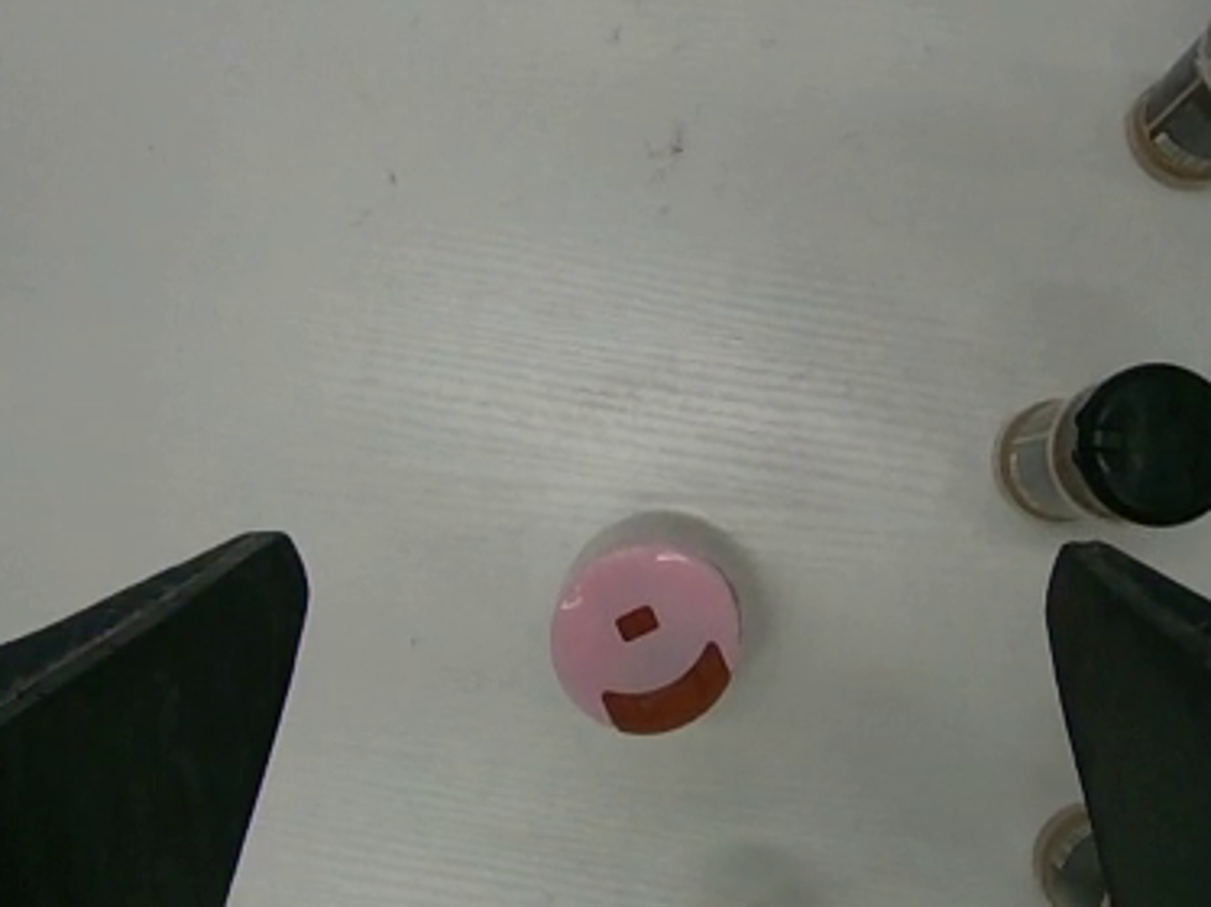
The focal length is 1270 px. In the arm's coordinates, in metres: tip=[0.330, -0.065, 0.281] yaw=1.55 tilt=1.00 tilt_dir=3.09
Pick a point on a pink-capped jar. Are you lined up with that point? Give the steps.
Pink-capped jar: at (645, 626)
Where the gripper would land if lowered vertically: (678, 569)
Error right in the picture ≈ -0.008 m
Error up in the picture ≈ -0.014 m
Picture right, in the arm's axes = (cos(yaw), sin(yaw)) = (cos(1.55), sin(1.55)) = (0.021, 1.000)
Picture up, in the arm's axes = (-sin(yaw), cos(yaw)) = (-1.000, 0.021)
Move = error right × picture right + error up × picture up = -0.008 × (0.021, 1.000) + (-0.014) × (-1.000, 0.021) = (0.014, -0.008) m
Goal = tip + move = (0.330, -0.065) + (0.014, -0.008) = (0.344, -0.073) m
Distance to move = √(0.014² + (-0.008)²) = 0.016 m
Lined up (within 0.02 m)? 0.016 < 0.02, so yes
